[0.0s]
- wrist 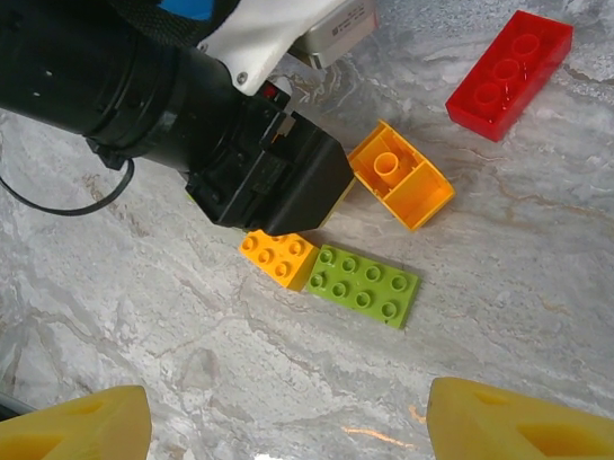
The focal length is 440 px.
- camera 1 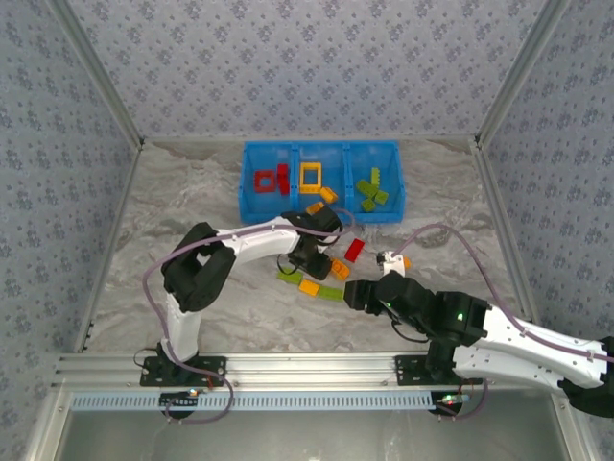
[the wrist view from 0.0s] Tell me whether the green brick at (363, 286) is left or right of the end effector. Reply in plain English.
The green brick at (363, 286)? right.

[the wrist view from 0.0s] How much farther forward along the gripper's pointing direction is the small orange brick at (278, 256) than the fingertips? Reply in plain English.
17.8cm more.

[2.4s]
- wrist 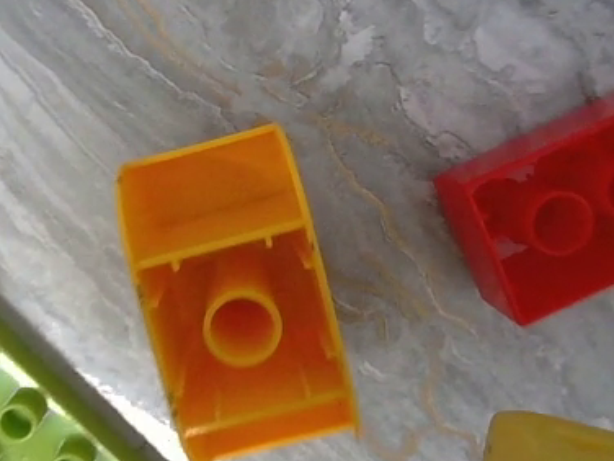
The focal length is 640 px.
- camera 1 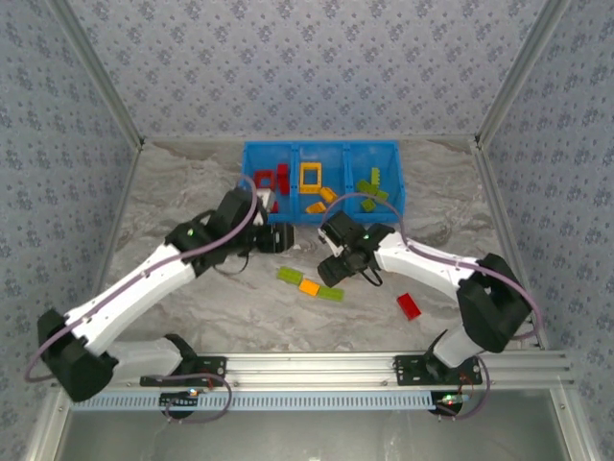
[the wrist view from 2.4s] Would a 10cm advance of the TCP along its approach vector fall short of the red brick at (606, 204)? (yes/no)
no

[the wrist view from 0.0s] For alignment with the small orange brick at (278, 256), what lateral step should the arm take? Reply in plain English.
About 0.3cm left.

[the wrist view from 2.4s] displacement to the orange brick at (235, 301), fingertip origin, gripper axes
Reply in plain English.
0.1cm right, 0.8cm up and 2.6cm forward to get there.

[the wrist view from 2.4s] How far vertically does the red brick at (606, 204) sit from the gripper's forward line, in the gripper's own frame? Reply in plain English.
Shift 1.9cm up to line up.

